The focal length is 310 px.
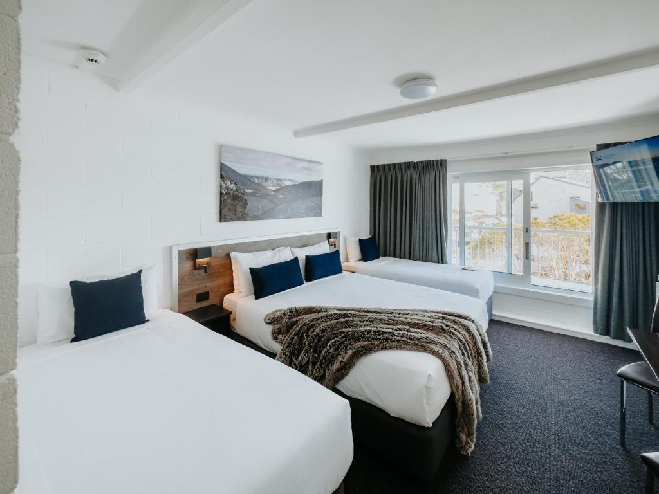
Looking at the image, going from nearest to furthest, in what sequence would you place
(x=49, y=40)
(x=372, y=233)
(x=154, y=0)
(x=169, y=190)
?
(x=154, y=0)
(x=49, y=40)
(x=169, y=190)
(x=372, y=233)

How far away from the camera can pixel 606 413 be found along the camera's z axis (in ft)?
7.52

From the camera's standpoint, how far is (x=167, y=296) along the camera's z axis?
279 centimetres

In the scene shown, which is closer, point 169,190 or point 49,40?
point 49,40

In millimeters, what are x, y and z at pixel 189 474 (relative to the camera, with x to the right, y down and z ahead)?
(-474, 770, 1058)

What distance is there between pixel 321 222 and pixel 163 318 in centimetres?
243

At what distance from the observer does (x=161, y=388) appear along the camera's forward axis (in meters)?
1.54

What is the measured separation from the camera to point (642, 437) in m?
2.04

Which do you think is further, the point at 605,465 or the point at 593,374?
the point at 593,374

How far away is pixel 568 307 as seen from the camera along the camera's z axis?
12.6ft

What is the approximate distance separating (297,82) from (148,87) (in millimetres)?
1197

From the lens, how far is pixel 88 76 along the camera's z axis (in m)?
2.24

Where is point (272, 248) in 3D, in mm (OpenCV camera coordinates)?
(-662, 19, 3635)

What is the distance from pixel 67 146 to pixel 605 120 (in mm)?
4847

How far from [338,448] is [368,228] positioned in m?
4.26

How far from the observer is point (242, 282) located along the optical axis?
309cm

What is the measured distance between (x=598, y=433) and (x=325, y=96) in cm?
316

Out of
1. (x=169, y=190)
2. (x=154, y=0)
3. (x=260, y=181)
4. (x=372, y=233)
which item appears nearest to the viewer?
(x=154, y=0)

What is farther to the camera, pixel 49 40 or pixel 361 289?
pixel 361 289

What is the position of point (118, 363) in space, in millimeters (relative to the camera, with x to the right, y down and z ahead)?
(-1197, 658, 1770)

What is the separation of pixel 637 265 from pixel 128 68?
16.5 ft

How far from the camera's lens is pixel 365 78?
2.26m

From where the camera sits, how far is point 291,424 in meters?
1.29
